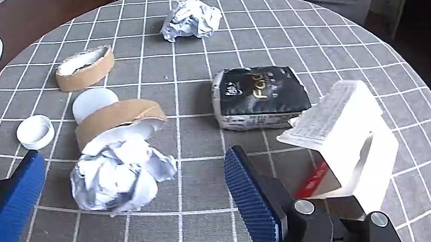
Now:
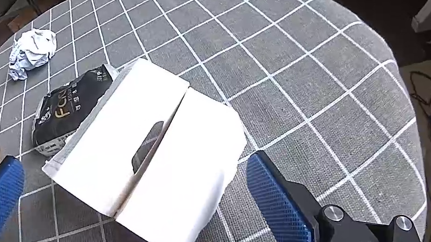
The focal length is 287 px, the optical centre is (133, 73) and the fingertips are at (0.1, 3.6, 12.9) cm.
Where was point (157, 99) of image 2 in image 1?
[369, 114]
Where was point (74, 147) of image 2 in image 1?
[330, 130]
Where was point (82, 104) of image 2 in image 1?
[279, 94]
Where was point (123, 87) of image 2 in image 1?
[355, 96]
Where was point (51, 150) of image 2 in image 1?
[238, 123]
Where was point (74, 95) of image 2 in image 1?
[272, 83]
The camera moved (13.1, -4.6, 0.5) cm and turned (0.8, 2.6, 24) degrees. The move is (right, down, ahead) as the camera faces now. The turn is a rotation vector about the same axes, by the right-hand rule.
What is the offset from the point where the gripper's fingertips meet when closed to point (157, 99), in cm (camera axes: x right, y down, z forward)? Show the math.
Match in image 1: (369, 114)
Lens distortion: too large to triangulate
Depth ≈ 13.6 cm
Right of the camera = (x − centre x) × depth ÷ focal length = (157 − 133) × 13.6 ÷ 287 = 1.1 cm
Down from the camera = (y − centre y) × depth ÷ focal length = (99 − 73) × 13.6 ÷ 287 = 1.2 cm
From the fingertips = (right, down, depth) − fingertips = (1.1, 1.2, 13.6) − (0.1, 3.6, 12.9) = (1.0, -2.4, 0.7) cm
Between the fingers? no
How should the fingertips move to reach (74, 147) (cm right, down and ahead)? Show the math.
Match in image 1: (330, 130)
Lens distortion: too large to triangulate
Depth ≈ 12.5 cm
Right of the camera ≈ -2.7 cm
Down from the camera ≈ 3.4 cm
From the fingertips = (right, down, depth) − fingertips = (-2.7, 3.4, 12.5) − (0.1, 3.6, 12.9) = (-2.8, -0.2, -0.4) cm
Between the fingers? maybe
